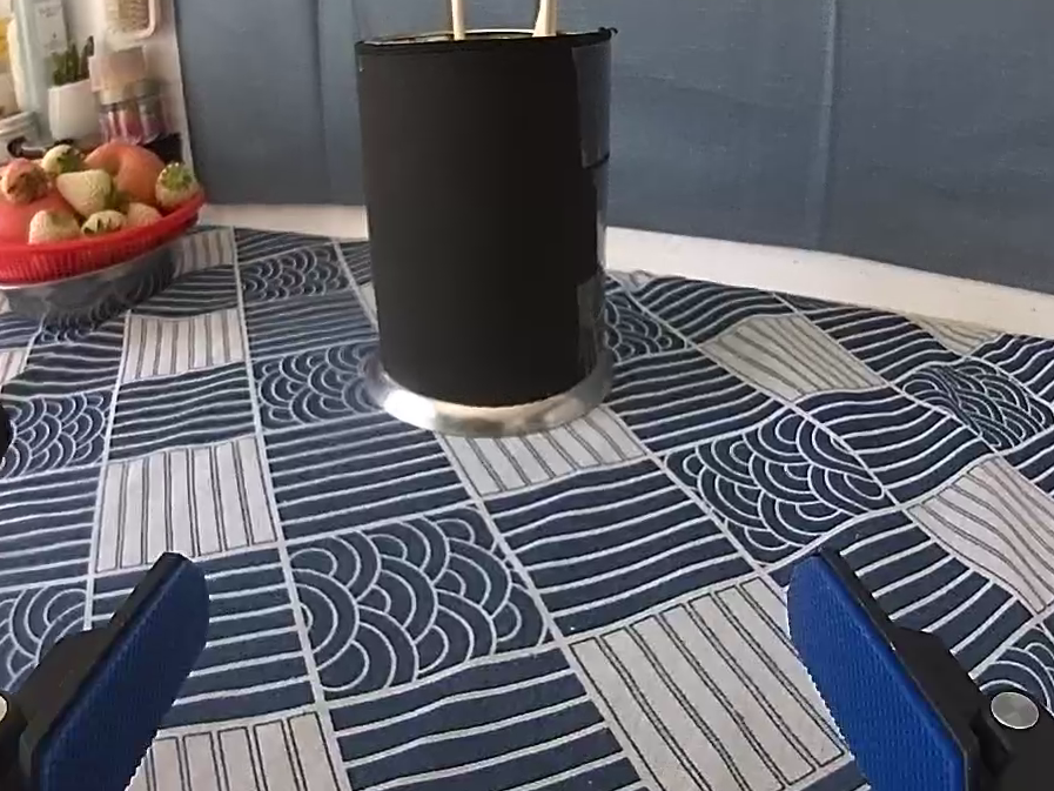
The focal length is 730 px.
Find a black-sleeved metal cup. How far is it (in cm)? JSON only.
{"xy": [481, 133], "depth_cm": 25.1}
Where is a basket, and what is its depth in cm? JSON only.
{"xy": [5, 260], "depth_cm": 36.2}
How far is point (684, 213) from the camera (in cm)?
49.4
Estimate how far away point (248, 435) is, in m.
0.305
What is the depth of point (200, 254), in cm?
51.0
